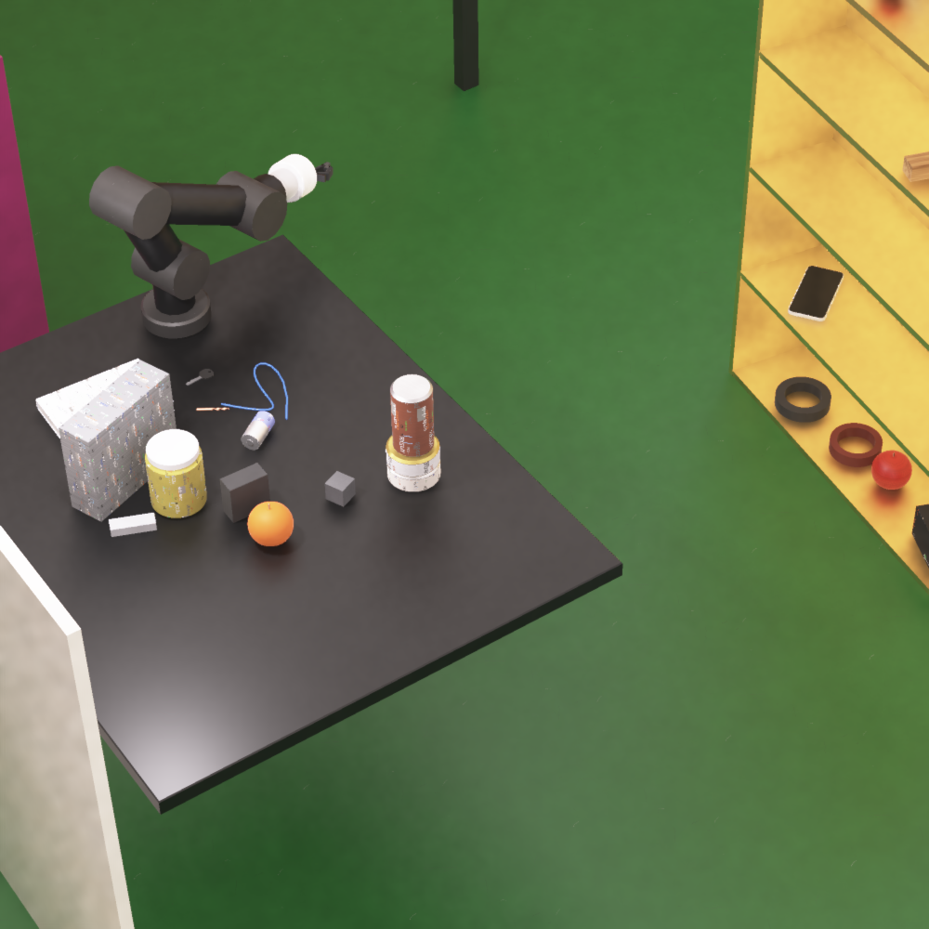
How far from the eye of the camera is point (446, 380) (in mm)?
5026

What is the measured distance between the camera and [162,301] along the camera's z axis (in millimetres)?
4107

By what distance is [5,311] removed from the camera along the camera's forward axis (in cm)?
479.2

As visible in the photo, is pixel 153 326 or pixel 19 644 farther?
pixel 153 326

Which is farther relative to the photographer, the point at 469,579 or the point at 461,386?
the point at 461,386

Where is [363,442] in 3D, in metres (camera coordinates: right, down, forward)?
(-0.164, -0.036, 3.934)

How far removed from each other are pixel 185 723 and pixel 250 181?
3.416ft

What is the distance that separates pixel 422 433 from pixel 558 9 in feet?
8.312

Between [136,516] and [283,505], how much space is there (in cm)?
23.9

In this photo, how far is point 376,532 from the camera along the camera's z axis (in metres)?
3.783

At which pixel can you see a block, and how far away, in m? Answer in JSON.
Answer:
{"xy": [340, 489], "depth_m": 3.807}

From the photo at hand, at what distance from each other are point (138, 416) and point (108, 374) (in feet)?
0.910

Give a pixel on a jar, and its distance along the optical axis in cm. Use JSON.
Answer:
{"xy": [176, 474], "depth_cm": 374.1}

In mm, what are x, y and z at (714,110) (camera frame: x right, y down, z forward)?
(592, -838, 5717)

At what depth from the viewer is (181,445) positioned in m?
3.760

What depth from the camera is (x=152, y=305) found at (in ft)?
13.587

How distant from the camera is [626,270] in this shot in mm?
5282

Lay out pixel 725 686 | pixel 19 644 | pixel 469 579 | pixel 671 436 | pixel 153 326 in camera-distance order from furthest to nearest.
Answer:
pixel 671 436, pixel 725 686, pixel 153 326, pixel 469 579, pixel 19 644

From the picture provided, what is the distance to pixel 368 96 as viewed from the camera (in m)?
5.776
